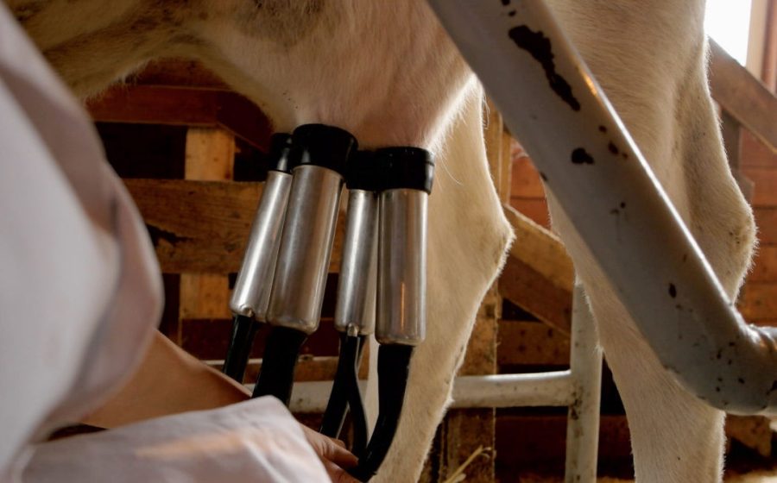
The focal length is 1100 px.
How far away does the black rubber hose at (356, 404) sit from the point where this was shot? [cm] 88.6 centimeters
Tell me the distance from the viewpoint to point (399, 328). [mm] 873 millimeters
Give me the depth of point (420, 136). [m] 1.046 meters
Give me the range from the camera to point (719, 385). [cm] 57.3 centimeters
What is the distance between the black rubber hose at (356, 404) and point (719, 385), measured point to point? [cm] 37.4 centimeters
